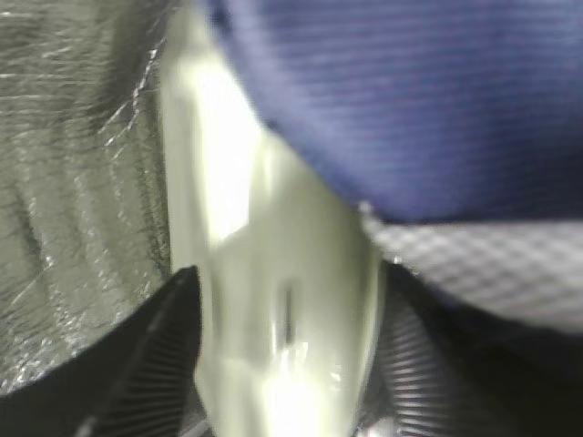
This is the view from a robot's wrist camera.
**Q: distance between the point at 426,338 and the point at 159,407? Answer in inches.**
roughly 2.0 in

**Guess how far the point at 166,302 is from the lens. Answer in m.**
roughly 0.095 m

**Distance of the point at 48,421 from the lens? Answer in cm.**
roughly 5.8 cm

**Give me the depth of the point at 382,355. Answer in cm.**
roughly 11.6 cm

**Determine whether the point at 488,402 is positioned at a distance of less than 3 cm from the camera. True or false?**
false

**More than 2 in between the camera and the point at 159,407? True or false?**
true

